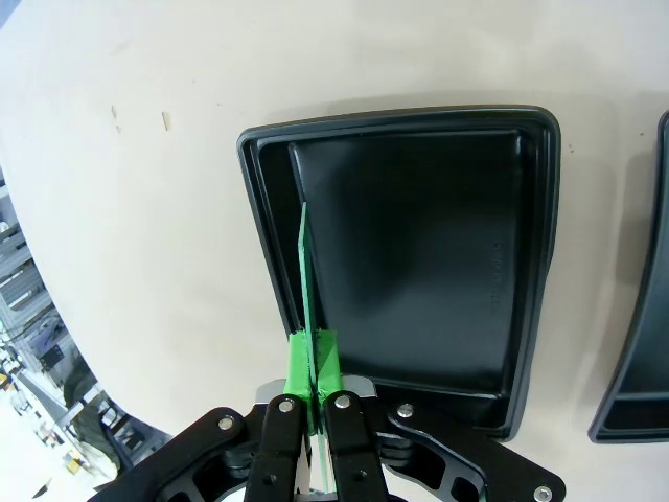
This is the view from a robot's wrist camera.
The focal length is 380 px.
[request] How far does the surface at <267, 52> lie from the point of view of this shot, in mm? Answer in a sentence.
[reply] Relative to the camera, the surface at <267, 52> sits at a depth of 171 mm.
[request] Which has the larger depth value, the ESD tray seen at <397, 117> or the surface at <420, 297>? Answer in a sentence.
[reply] Between the surface at <420, 297> and the ESD tray seen at <397, 117>, the one that lies farther from the camera is the surface at <420, 297>.
[request] For this image, determine the depth of the surface at <141, 392>. Use mm. Answer in a sentence.
[reply] The surface at <141, 392> lies at roughly 437 mm from the camera.
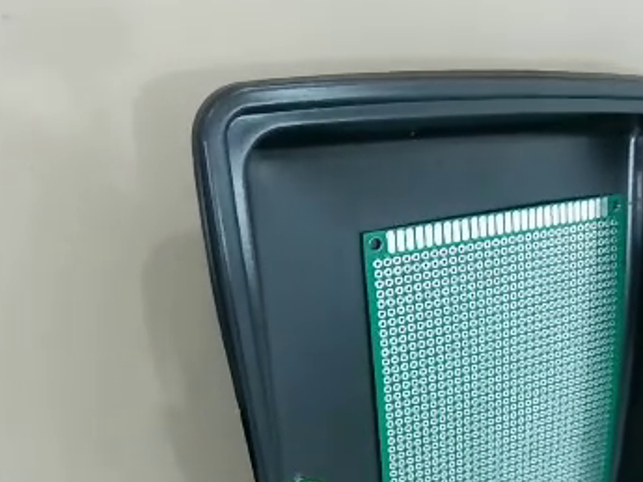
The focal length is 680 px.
[request] How far does the surface at <295, 477> lie from the point of view of this shot, in mm? Answer in a sentence.
[reply] Relative to the camera, the surface at <295, 477> sits at a depth of 153 mm.
[request] Which has the larger depth value, the surface at <610, 415> or the shallow black plastic tray seen at <451, 93>? Answer in a sentence.
[reply] Between the shallow black plastic tray seen at <451, 93> and the surface at <610, 415>, the one that lies farther from the camera is the surface at <610, 415>.
[request] For this image, determine the depth of the surface at <438, 198>. Use mm. Answer in a sentence.
[reply] The surface at <438, 198> lies at roughly 149 mm from the camera.
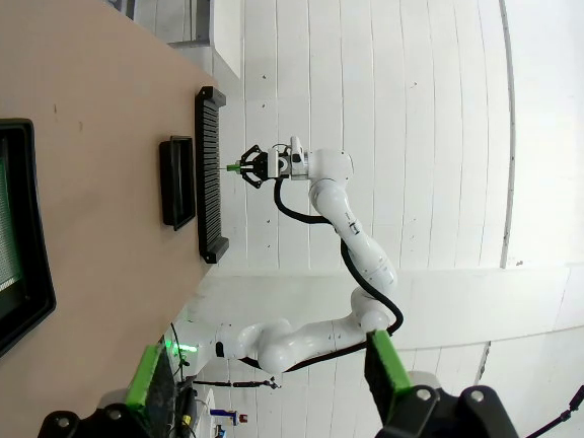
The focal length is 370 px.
[request] How far does the surface at <425, 194> lie from the point of view of this shot, in mm? Answer in a sentence.
[reply] Relative to the camera, the surface at <425, 194> sits at a depth of 2056 mm.
[request] Which has the larger depth value, the rack seen at <208, 186> or the surface at <251, 248>? Answer in a sentence.
[reply] Between the surface at <251, 248> and the rack seen at <208, 186>, the one that lies farther from the camera is the surface at <251, 248>.
[request] For this image, determine the depth of the surface at <231, 66>. Use mm. Answer in a sentence.
[reply] The surface at <231, 66> lies at roughly 1352 mm from the camera.
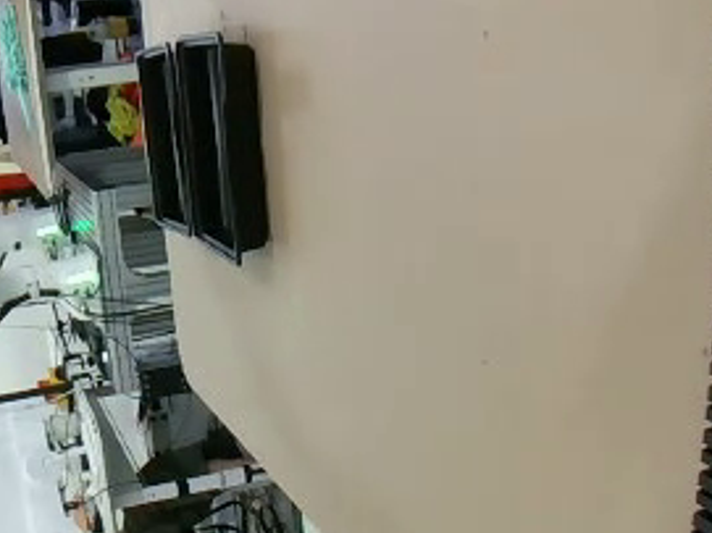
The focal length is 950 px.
[request] How far does the surface at <324, 145> lie from the point of view of this shot, in mm? Answer in a sentence.
[reply] Relative to the camera, the surface at <324, 145> sits at a depth of 640 mm.
[request] Which has the larger depth value, the surface at <106, 455> or the surface at <313, 492>? Answer in a sentence.
[reply] Between the surface at <313, 492> and the surface at <106, 455>, the one that lies farther from the camera is the surface at <106, 455>.
[request] For this image, determine the depth of the surface at <156, 473>. Use mm. Answer in a sentence.
[reply] The surface at <156, 473> lies at roughly 2966 mm from the camera.
